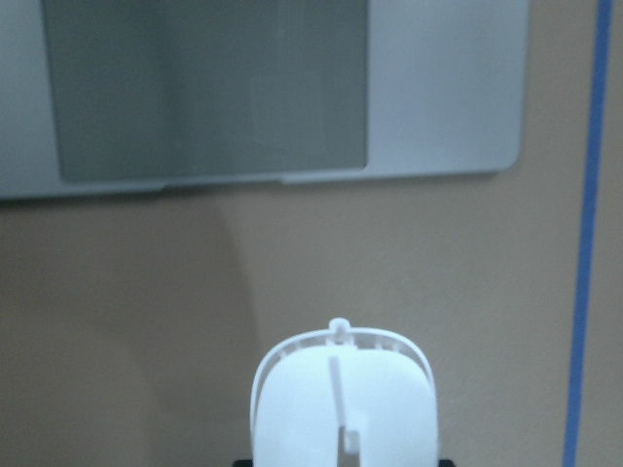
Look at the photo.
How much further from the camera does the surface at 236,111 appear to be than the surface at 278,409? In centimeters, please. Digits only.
6.1
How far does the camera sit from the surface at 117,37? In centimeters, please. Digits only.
18.9
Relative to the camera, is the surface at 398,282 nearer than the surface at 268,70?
No.
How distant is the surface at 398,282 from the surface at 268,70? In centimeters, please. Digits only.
12.7
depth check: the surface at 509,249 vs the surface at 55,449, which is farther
surface at 509,249
